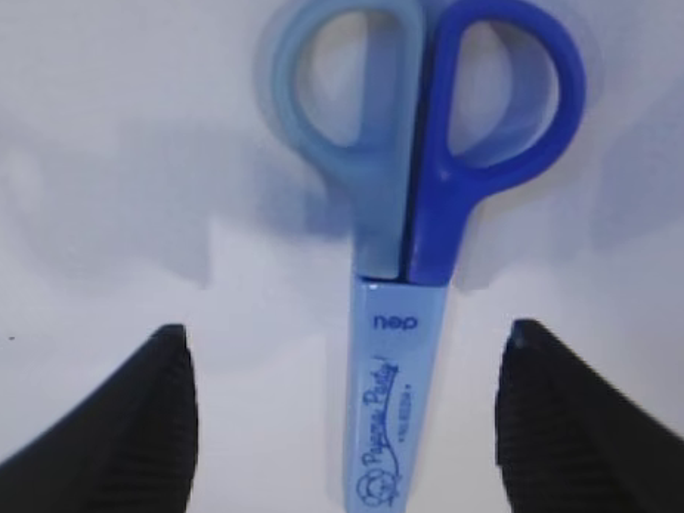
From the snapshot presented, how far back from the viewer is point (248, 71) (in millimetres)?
127

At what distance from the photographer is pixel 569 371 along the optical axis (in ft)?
0.328

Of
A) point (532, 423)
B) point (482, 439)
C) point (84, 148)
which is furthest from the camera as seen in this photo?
point (482, 439)

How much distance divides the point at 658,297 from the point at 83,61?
119 mm

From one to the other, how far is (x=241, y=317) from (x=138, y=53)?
0.058 m

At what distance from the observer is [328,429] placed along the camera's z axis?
0.553 ft

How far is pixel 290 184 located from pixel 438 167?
0.096ft

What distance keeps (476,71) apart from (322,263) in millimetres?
49

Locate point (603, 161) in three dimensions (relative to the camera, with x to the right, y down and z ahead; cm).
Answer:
(4.8, -1.7, 13.2)

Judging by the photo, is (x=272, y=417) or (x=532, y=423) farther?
(x=272, y=417)

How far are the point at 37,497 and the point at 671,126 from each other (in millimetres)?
113

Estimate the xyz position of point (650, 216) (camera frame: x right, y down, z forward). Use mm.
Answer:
(58, -8, 137)

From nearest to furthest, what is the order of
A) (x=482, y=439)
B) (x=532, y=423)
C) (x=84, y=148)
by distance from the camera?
(x=532, y=423)
(x=84, y=148)
(x=482, y=439)

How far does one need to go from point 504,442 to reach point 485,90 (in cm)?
5.9

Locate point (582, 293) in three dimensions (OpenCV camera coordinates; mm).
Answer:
(48, 7, 146)

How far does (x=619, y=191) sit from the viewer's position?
135mm

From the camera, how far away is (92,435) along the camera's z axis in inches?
3.39

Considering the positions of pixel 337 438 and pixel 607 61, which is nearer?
pixel 607 61

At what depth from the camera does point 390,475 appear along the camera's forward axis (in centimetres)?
16.4

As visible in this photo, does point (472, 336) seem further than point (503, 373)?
Yes

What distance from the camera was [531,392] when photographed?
0.103m

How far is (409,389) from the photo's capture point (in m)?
0.151

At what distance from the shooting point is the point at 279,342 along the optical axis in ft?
0.515
